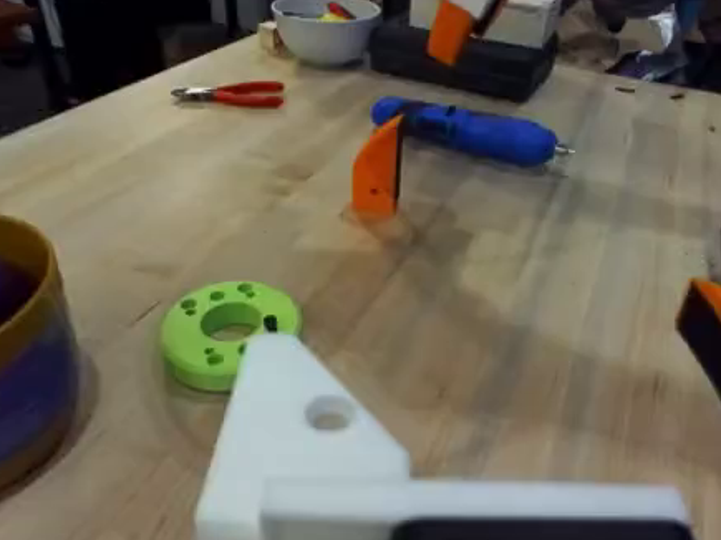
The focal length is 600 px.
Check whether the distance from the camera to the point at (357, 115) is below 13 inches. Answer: Nope
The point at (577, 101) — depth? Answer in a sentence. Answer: In this image, the depth of the point at (577, 101) is roughly 30.7 inches.
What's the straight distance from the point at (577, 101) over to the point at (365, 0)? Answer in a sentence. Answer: The 3D distance between the point at (577, 101) and the point at (365, 0) comes to 13.2 inches.
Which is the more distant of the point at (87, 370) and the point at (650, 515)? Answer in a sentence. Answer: Between the point at (87, 370) and the point at (650, 515), the object deeper in the scene is the point at (87, 370).
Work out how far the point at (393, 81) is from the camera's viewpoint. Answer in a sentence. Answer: The distance between the lens and the point at (393, 81) is 32.5 inches.
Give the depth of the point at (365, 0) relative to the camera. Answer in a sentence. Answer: Along the camera's viewing axis, the point at (365, 0) is 34.2 inches out.
